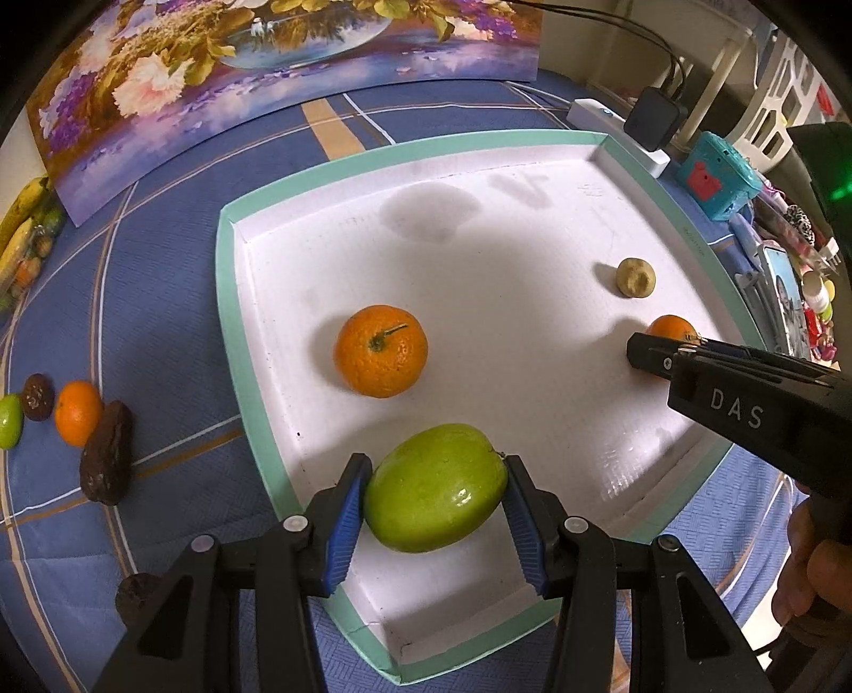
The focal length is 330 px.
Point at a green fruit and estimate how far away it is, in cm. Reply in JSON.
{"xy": [442, 482], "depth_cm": 9.1}
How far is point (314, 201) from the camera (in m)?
0.159
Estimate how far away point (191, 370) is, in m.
0.134
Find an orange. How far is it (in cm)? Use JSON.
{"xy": [383, 347], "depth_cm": 11.4}
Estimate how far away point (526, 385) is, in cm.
14.4
